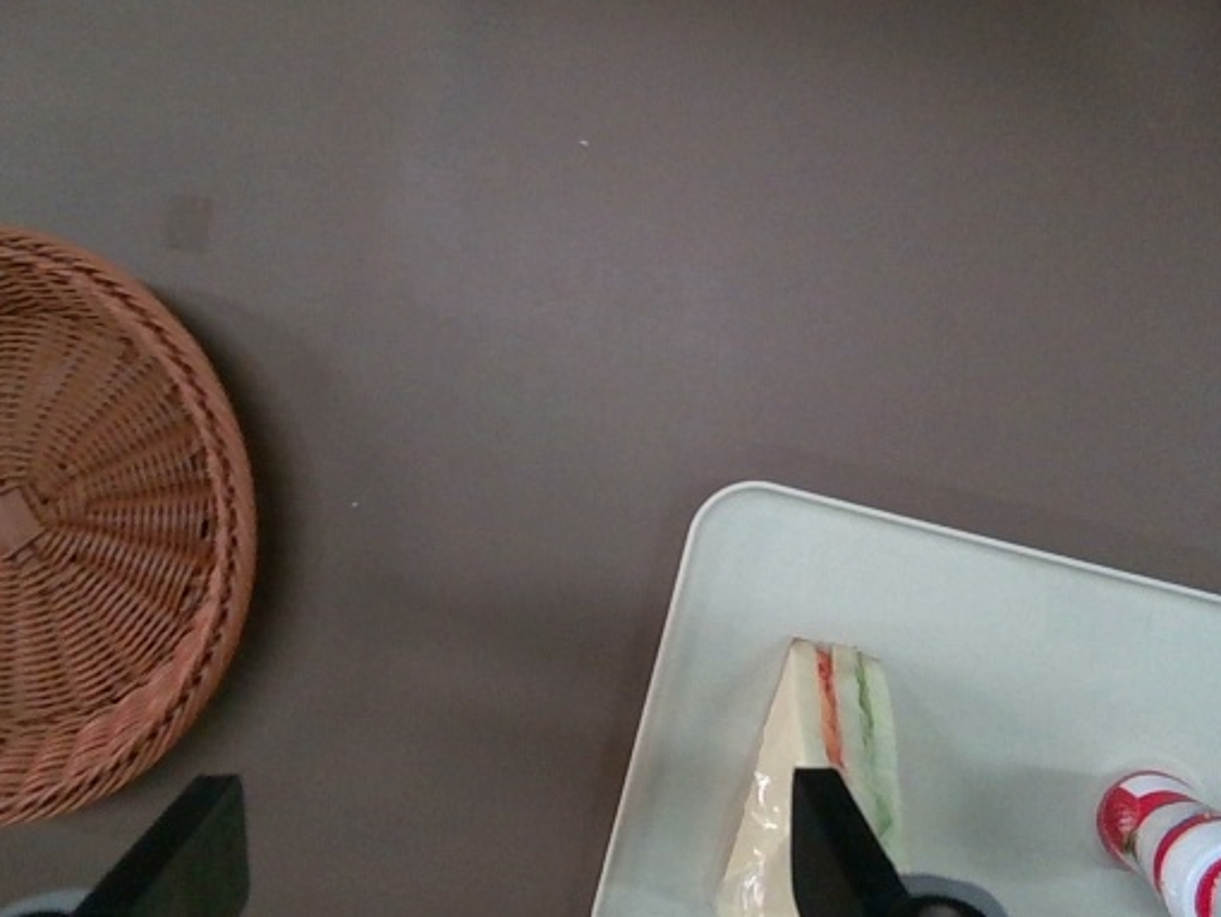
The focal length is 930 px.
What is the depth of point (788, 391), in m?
0.469
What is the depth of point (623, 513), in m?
0.475
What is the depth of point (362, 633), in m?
0.486
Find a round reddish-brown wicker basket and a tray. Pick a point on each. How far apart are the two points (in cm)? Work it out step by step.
Round reddish-brown wicker basket: at (34, 503), depth ≈ 48.5 cm
Tray: at (1049, 676), depth ≈ 45.6 cm
Gap across the image ≈ 52.5 cm
Depth gap = 48.5 - 45.6 = 2.9 cm
Total distance = √(gap across the image² + depth gap²) = √(52.5² + 2.9²) = 52.6 cm
